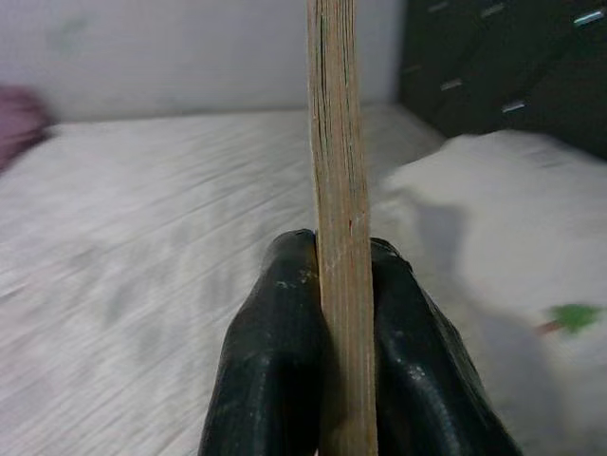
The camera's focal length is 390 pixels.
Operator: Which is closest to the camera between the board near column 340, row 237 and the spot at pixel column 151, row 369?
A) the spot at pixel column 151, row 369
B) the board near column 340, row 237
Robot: B
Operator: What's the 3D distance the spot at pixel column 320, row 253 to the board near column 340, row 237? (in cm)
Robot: 0.4 cm
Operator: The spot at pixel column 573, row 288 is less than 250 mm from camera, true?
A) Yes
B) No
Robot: B
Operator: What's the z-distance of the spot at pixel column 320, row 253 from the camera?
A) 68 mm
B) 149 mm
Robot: A
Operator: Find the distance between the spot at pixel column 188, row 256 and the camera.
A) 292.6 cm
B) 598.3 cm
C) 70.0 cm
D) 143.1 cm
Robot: C
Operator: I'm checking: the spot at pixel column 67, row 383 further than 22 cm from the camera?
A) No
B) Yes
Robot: B
